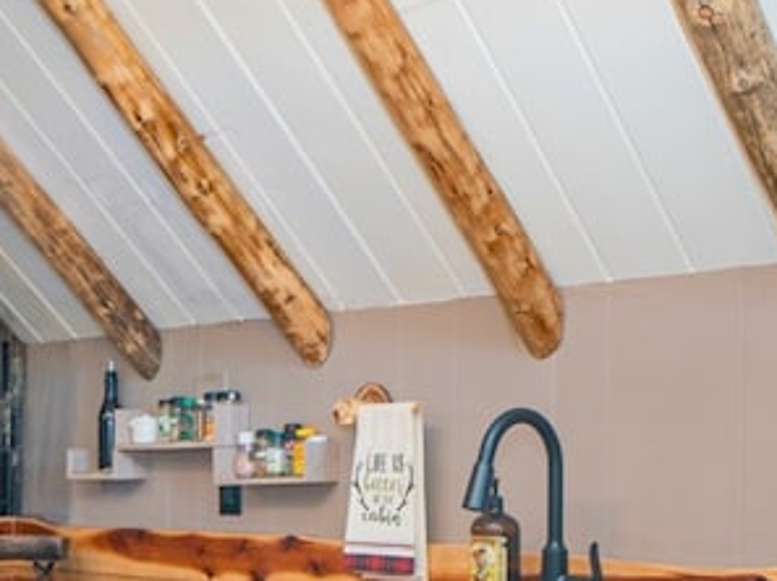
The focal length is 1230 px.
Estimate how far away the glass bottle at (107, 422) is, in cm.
343.0
